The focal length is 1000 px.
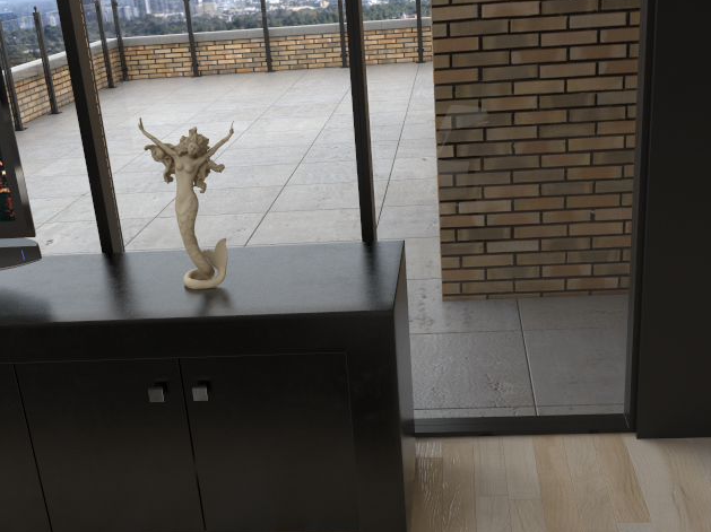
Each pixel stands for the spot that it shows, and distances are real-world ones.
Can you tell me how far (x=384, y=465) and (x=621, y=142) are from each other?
1254 millimetres

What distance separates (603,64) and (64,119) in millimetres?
1666

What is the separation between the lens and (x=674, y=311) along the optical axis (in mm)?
3132

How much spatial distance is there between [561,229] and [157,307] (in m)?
1.32

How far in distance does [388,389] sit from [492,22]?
1.18 m

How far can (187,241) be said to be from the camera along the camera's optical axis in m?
2.73

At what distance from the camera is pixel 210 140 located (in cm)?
321

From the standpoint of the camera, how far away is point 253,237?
3.29 meters

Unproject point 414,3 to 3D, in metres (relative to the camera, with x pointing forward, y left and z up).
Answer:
(3.03, -0.17, 0.76)

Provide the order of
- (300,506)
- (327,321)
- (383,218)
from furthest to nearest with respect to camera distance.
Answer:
(383,218), (300,506), (327,321)

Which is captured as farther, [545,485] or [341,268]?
[545,485]

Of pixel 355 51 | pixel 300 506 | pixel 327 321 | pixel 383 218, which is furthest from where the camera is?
pixel 383 218

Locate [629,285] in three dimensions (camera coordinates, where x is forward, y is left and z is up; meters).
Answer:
(3.23, -0.88, -0.06)

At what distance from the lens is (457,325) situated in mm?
3321

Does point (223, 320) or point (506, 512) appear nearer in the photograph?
point (223, 320)

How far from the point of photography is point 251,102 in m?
3.16

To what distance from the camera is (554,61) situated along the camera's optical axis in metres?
3.04

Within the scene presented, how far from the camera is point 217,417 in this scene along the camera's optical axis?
8.91ft

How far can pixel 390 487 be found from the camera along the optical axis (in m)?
2.64

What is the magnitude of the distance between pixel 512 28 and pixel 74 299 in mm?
1488

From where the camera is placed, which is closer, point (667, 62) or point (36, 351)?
point (36, 351)

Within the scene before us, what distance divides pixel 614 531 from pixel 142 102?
75.9 inches

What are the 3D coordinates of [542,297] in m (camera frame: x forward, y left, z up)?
(3.26, -0.61, -0.10)
